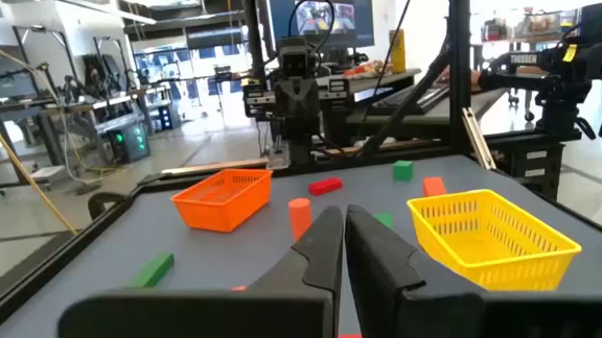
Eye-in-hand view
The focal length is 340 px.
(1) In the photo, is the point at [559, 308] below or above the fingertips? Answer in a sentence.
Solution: The point at [559, 308] appears below the fingertips in the photo.
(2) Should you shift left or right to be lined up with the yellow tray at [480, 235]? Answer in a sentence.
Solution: That's right.
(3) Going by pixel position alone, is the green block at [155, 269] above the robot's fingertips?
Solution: No.
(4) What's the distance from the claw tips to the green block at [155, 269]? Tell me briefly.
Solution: About 15.7 inches straight-line.
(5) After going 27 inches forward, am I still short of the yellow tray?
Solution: No
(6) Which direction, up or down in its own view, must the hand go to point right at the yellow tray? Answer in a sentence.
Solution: The answer is down.
